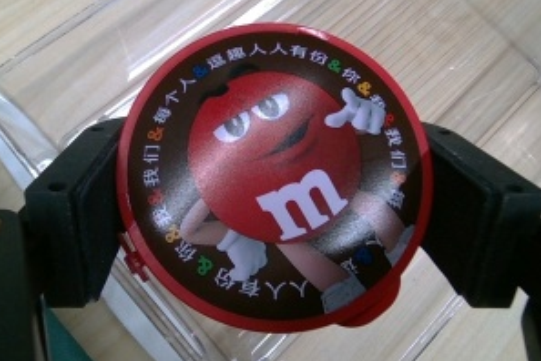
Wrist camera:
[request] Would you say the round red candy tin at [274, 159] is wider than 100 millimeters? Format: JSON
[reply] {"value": false}
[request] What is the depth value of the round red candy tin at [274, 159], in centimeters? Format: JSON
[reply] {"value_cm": 6.9}
